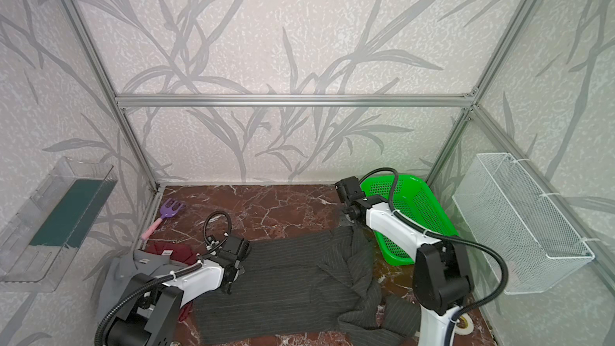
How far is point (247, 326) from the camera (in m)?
0.86
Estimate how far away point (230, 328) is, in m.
0.86
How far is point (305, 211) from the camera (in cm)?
115.6
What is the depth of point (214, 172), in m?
1.25
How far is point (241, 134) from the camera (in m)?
1.10
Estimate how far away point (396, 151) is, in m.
1.18
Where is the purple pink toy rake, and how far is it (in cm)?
(168, 211), 114.7 cm
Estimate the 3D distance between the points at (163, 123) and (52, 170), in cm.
42.8
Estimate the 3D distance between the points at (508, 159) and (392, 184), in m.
0.38
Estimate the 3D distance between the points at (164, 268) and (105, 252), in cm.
24.2
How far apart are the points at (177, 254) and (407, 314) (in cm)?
76.4
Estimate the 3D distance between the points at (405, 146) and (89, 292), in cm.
122.4
